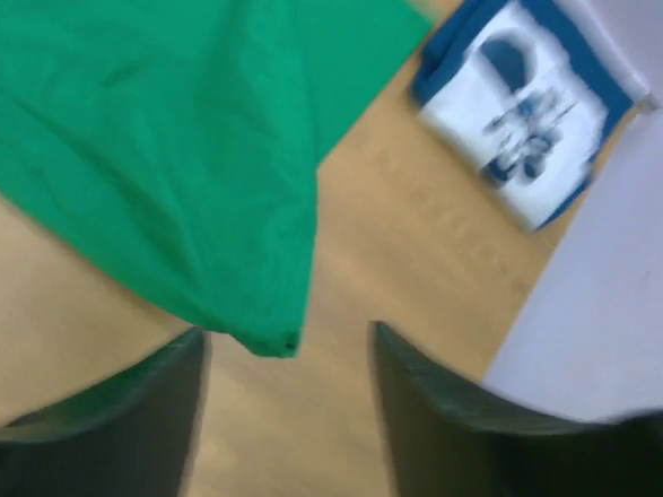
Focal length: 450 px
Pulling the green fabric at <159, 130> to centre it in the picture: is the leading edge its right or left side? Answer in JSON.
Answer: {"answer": "right"}
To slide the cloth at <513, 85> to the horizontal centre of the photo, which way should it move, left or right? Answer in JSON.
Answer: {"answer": "left"}
